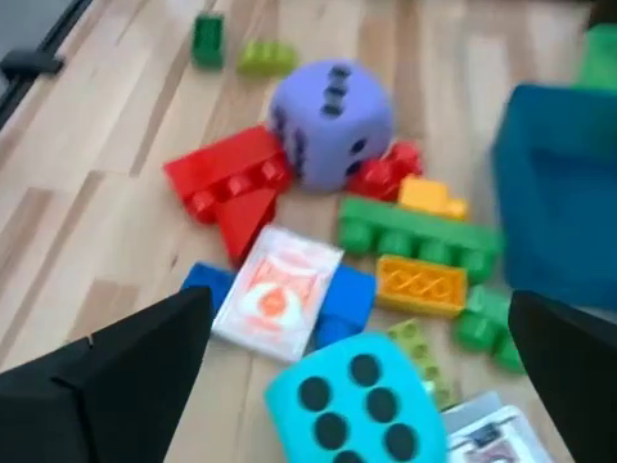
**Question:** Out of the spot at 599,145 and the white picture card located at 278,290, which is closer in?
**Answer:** The white picture card located at 278,290.

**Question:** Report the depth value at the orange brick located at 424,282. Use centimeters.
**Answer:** About 30.9 centimeters.

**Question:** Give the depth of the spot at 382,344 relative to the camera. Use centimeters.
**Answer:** About 22.5 centimeters.

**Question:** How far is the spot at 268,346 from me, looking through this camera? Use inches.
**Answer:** About 11.2 inches.

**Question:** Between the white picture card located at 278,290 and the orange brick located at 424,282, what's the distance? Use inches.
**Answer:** About 4.3 inches.

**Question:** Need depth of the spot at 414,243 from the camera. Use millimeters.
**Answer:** About 328 millimeters.

